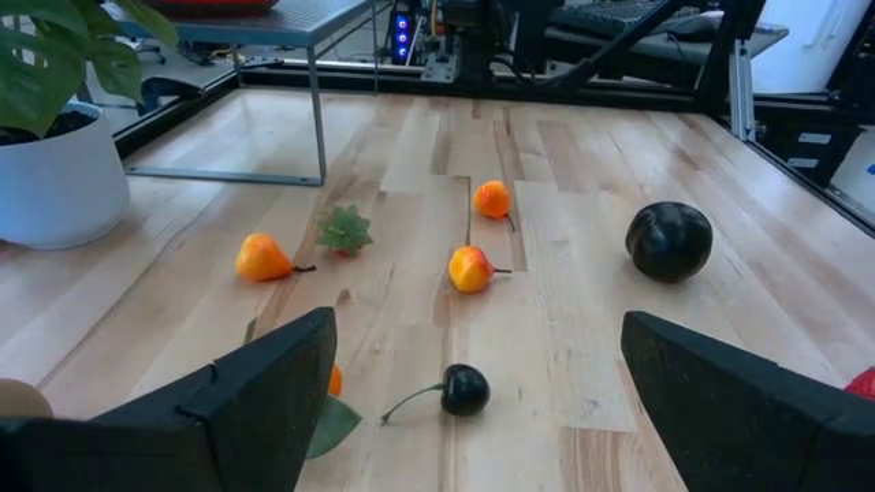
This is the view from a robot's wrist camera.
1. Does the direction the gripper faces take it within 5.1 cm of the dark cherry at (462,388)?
nope
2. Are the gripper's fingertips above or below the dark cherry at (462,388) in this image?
above
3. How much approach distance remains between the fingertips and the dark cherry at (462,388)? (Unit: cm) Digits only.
8.2
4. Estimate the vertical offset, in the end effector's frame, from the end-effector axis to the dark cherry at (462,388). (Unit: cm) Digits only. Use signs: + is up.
-8.1
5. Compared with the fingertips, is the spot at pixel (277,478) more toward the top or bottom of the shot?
bottom
